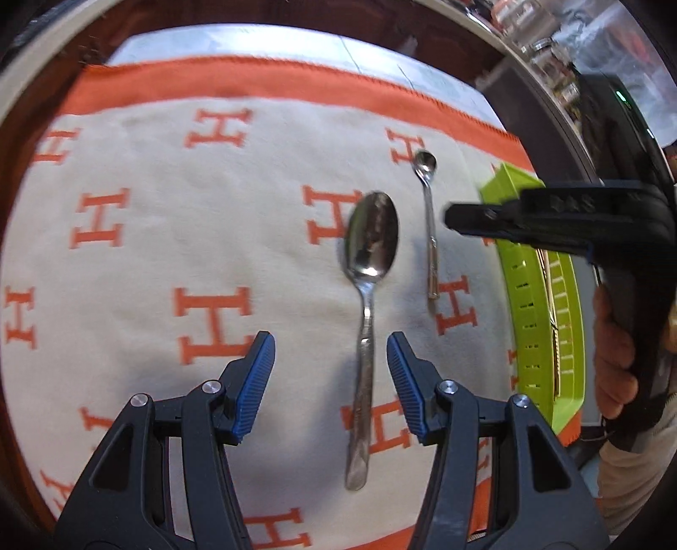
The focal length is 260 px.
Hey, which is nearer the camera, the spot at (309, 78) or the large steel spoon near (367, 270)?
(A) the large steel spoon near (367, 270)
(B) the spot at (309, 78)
A
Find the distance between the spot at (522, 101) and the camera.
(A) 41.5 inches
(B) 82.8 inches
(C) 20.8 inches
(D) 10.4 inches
C
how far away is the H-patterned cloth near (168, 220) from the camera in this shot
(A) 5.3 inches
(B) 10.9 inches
A
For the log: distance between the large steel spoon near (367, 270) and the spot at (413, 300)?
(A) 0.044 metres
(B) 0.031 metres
A
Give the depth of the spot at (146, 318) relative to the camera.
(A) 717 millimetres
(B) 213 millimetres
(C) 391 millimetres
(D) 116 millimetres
D
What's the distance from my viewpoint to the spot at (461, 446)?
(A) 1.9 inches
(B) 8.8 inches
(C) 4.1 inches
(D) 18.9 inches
A
